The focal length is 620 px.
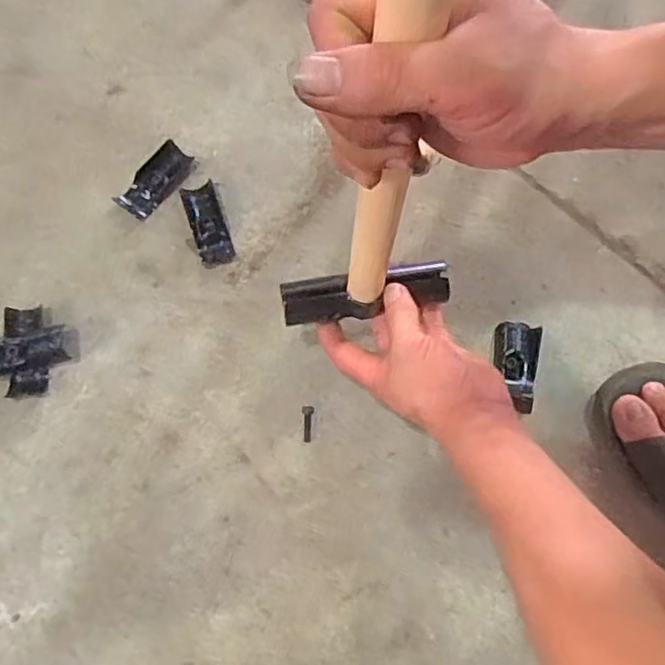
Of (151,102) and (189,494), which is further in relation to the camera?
(151,102)

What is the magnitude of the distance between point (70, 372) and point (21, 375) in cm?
4.1

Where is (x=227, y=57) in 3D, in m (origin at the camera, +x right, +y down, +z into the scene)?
(-0.109, -0.285, 0.646)

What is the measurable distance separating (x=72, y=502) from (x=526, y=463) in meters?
0.37

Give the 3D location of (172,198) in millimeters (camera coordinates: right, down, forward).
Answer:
(-153, -128, 597)

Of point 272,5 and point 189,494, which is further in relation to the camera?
point 272,5

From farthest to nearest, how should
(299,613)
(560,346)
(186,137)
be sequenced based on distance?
(186,137), (560,346), (299,613)

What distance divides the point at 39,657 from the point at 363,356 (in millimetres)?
349

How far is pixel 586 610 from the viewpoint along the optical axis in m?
0.30

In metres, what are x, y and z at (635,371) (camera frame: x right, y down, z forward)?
(0.263, 0.034, 0.542)

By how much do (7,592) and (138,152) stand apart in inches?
16.05

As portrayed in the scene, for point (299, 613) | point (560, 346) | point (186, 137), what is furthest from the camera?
point (186, 137)

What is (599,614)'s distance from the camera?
29.8cm

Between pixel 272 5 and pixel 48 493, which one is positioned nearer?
pixel 48 493

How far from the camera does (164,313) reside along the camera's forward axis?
1.862 ft

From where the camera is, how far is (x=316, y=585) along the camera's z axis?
50.7cm

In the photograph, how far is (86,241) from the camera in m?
0.59

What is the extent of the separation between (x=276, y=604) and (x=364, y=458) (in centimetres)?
13.7

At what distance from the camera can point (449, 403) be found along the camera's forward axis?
0.41 m

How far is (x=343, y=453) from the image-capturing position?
0.54 m

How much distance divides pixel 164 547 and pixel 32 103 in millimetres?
462

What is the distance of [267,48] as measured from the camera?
2.138 ft

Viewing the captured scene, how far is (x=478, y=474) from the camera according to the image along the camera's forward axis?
1.217 feet
